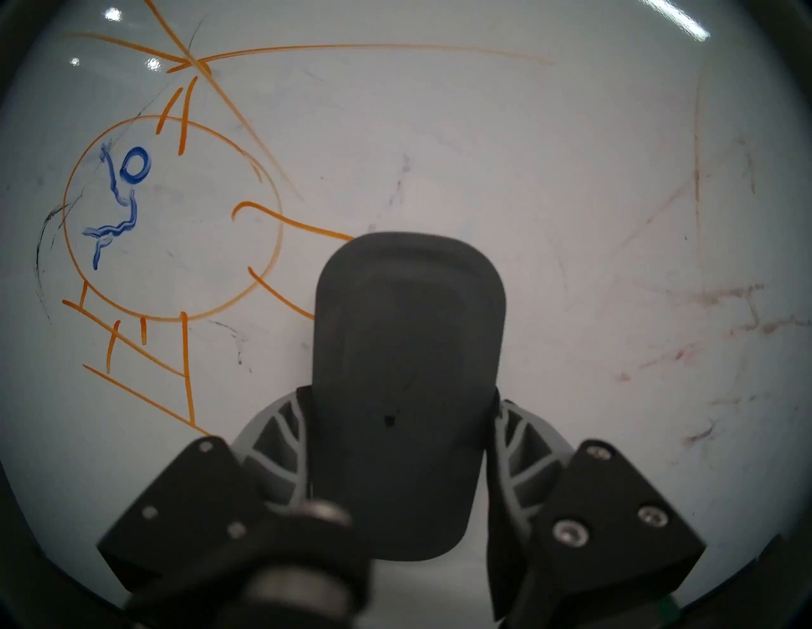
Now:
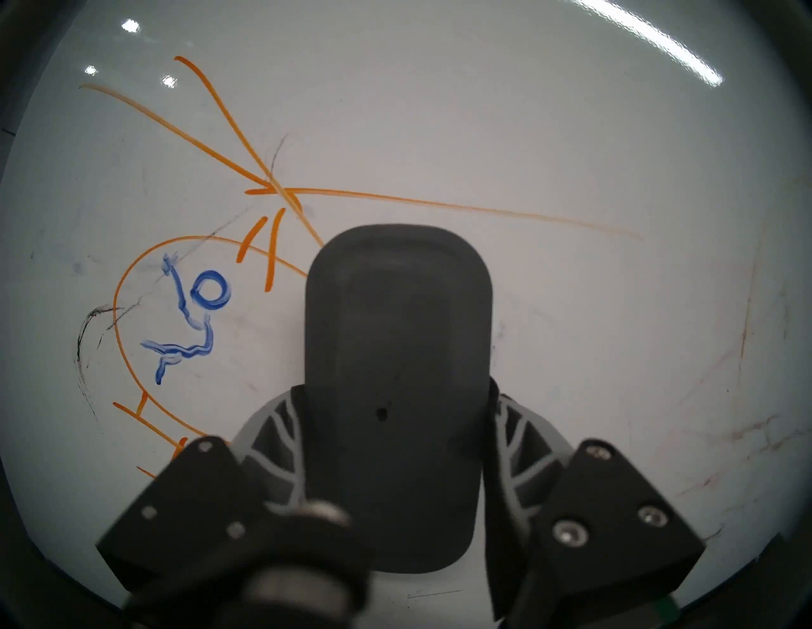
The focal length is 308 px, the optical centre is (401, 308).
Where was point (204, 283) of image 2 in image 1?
[130, 161]
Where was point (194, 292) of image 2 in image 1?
[123, 171]
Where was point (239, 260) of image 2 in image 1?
[158, 132]
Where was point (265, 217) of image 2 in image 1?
[181, 88]
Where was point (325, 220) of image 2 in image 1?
[231, 78]
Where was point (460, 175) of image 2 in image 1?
[357, 18]
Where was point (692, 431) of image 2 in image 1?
[645, 284]
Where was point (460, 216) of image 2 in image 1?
[357, 52]
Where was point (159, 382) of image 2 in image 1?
[96, 267]
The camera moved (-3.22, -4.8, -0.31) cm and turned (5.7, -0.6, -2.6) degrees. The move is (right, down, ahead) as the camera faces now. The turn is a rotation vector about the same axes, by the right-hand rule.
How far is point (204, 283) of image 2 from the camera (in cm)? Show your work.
In image 1: (130, 161)
Lens distortion: too large to triangulate
Depth ≈ 12.3 cm
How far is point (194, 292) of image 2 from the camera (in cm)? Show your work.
In image 1: (123, 171)
Lens distortion: too large to triangulate
Depth ≈ 12.4 cm
